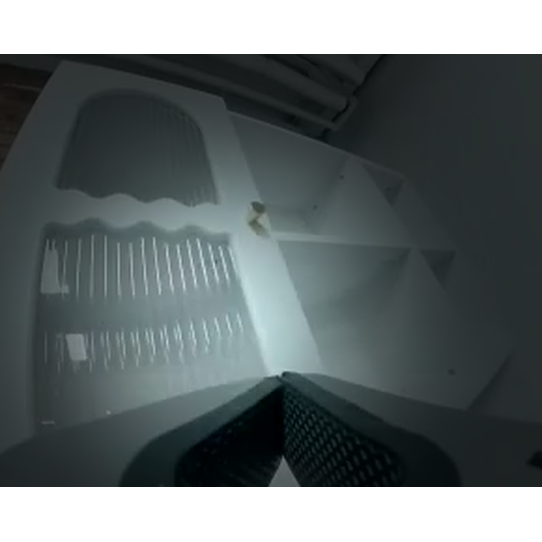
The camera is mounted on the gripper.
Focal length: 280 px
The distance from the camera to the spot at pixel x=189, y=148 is 373 millimetres.
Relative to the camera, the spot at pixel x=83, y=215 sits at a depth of 236 millimetres.
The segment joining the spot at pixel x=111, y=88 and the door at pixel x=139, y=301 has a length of 347 millimetres.
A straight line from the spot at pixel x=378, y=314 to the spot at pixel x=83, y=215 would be 628 millimetres long.
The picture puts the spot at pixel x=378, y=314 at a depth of 660 millimetres.
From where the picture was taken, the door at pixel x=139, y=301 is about 237 millimetres away.
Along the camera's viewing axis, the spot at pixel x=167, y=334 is 235 millimetres out.
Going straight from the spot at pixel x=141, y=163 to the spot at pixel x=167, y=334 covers 217 millimetres.
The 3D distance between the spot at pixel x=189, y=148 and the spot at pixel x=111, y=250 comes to 205 millimetres.
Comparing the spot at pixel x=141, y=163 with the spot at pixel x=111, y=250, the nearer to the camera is the spot at pixel x=111, y=250.
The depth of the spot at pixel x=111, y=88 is 348 millimetres.
